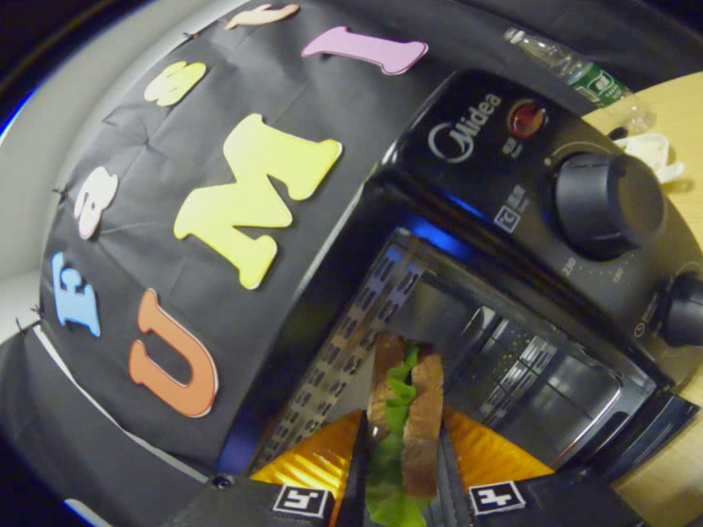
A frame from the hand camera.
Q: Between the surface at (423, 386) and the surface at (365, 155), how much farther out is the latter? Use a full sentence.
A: Subtracting the depth of the surface at (423, 386) from that of the surface at (365, 155) gives 0.437 m.
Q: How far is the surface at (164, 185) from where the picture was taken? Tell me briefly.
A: The surface at (164, 185) sits 0.634 m from the camera.
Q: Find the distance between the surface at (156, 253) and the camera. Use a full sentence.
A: Looking through the camera, the surface at (156, 253) is about 0.631 m away.
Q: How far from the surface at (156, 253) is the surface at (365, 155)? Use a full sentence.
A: The distance of the surface at (365, 155) from the surface at (156, 253) is about 0.566 m.
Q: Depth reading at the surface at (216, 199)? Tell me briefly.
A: The surface at (216, 199) is at a depth of 0.608 m.
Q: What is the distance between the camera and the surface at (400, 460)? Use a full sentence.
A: From where the picture was taken, the surface at (400, 460) is about 0.090 m away.
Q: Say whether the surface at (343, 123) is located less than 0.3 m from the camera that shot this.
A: No.
